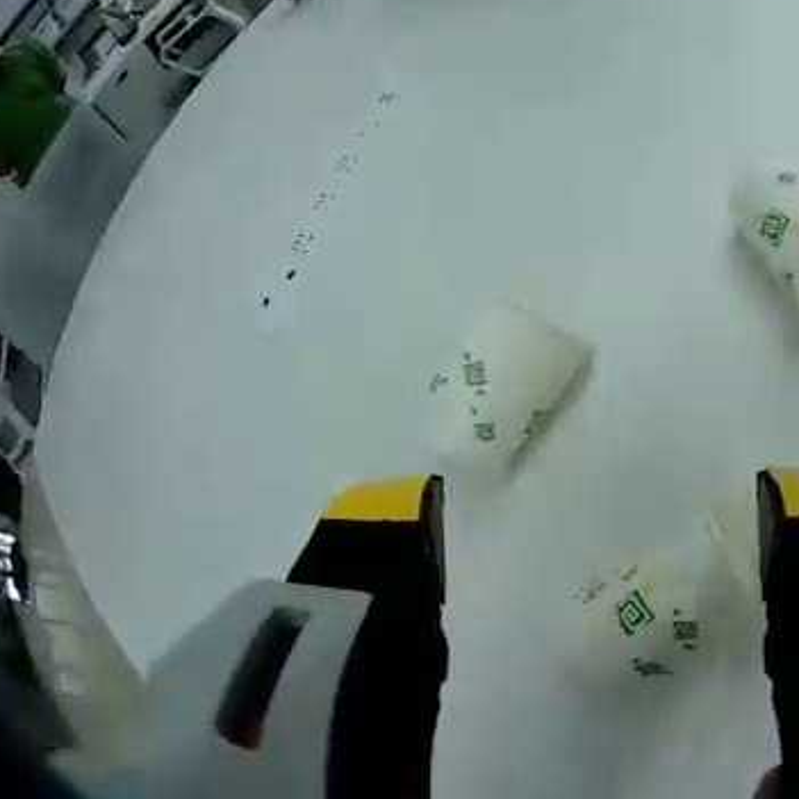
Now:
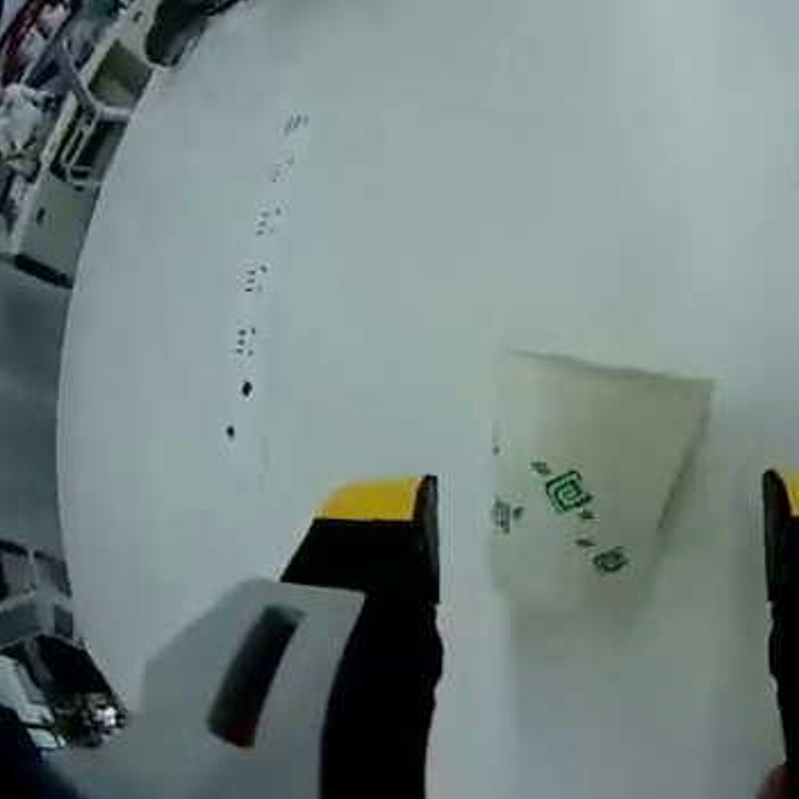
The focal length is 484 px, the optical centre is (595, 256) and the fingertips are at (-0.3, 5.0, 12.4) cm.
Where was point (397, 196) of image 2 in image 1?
[446, 178]
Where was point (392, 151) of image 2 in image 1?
[454, 143]
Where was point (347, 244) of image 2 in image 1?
[400, 200]
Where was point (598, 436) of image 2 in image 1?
[505, 348]
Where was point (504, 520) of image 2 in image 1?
[434, 385]
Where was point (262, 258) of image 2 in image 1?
[334, 188]
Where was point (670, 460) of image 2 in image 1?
[546, 382]
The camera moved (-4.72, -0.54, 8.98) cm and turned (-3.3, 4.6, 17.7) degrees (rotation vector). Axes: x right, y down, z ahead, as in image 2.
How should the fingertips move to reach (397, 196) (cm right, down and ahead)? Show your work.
Match in image 1: (446, 178)
Lens distortion: too large to triangulate
Estimated depth: about 25.6 cm
Right of the camera: about -11.2 cm
Down from the camera: about -3.4 cm
From the fingertips = (right, down, depth) - fingertips = (-11.2, -3.4, 25.6) - (-0.3, 5.0, 12.4) = (-10.9, -8.4, 13.2) cm
Is that point where the fingertips would close? no
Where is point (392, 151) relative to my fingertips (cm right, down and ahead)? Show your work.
Match in image 1: (454, 143)
Lens distortion: too large to triangulate
Estimated depth: about 27.0 cm
Right of the camera: about -12.3 cm
Down from the camera: about -6.4 cm
From the fingertips = (right, down, depth) - fingertips = (-12.3, -6.4, 27.0) - (-0.3, 5.0, 12.4) = (-12.0, -11.4, 14.6) cm
Is that point where the fingertips would close? no
